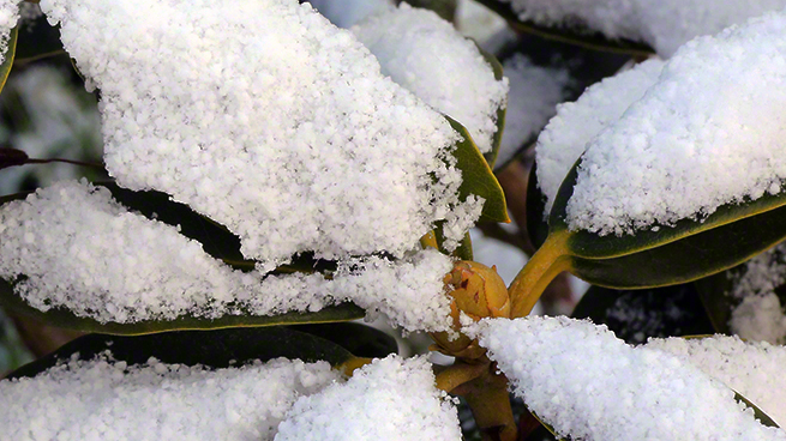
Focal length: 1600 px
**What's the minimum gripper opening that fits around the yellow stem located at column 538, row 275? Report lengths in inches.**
0.2 in

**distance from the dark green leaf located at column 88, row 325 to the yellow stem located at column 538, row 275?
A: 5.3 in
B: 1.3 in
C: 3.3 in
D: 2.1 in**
C

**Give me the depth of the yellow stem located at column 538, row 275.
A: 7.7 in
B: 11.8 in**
B

